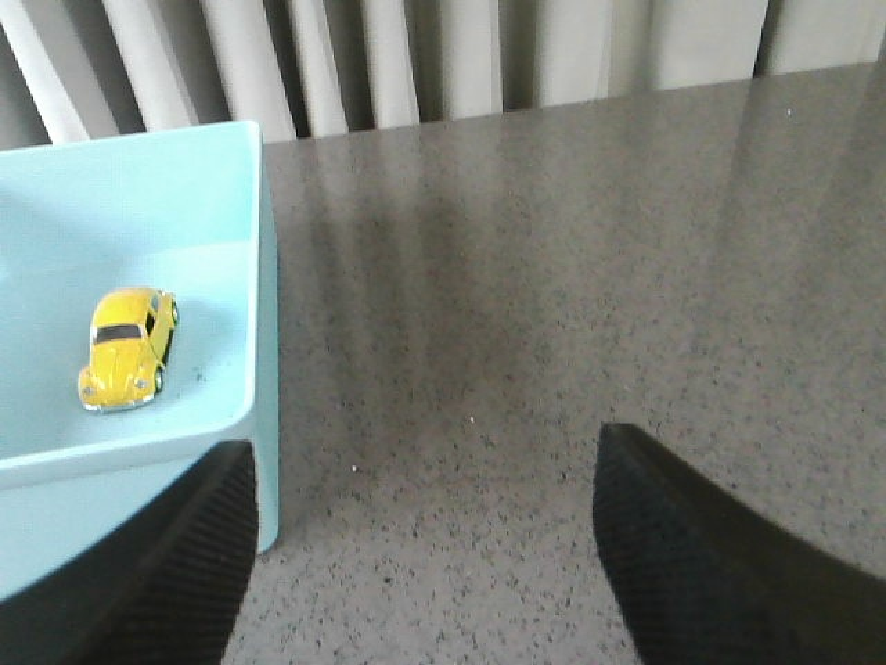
> Longest side of the yellow beetle — how long (millimetres)?
87
> What's the straight distance from the yellow beetle located at (x=133, y=319) over to the blue box located at (x=168, y=211) (millimetres)?
143
> What distance separates the blue box from the camera (millimetres)?
558
